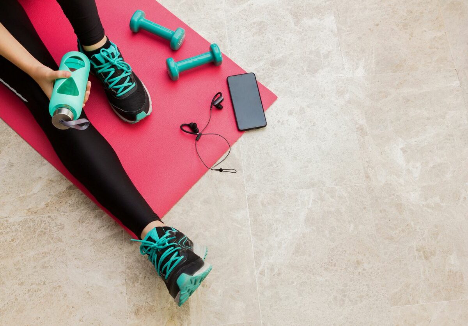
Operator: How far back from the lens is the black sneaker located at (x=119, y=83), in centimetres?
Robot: approximately 120.6 centimetres
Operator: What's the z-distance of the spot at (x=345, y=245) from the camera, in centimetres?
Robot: approximately 124.8 centimetres
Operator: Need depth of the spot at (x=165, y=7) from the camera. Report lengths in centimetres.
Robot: approximately 136.2 centimetres
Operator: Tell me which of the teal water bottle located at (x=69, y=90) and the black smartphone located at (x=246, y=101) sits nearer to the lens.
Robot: the teal water bottle
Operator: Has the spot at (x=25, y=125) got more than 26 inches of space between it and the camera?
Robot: yes
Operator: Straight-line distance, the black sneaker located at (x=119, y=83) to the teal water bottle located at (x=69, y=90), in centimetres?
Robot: approximately 17.4 centimetres
